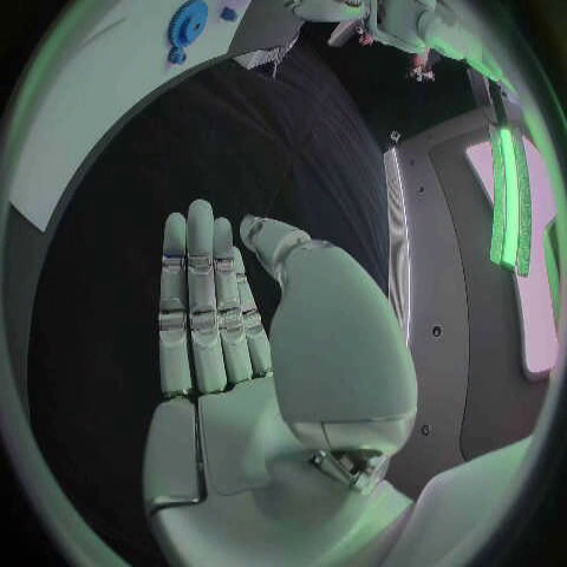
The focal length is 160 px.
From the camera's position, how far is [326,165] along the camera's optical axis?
86.6 cm

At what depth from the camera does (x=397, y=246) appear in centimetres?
132.5

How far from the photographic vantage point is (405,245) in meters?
1.375

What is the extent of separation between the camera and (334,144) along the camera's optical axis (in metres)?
0.953

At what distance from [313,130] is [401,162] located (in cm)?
169.6

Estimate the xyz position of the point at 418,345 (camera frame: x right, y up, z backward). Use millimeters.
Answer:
(1278, -452, -1090)

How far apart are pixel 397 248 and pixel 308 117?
4.103 feet

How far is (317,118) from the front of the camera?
2.878 ft

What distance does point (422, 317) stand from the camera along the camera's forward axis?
3.688 ft

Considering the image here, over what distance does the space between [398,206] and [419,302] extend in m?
0.909

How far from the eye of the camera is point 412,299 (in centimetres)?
123.7

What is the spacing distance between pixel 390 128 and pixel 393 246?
1559 mm

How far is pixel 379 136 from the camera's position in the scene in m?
1.663

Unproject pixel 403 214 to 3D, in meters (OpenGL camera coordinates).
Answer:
(1.435, 0.644, -1.448)

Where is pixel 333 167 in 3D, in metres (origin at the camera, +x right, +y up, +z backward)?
(0.358, 0.614, -0.907)

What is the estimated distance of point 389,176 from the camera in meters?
1.543

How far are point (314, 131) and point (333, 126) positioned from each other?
0.319 metres
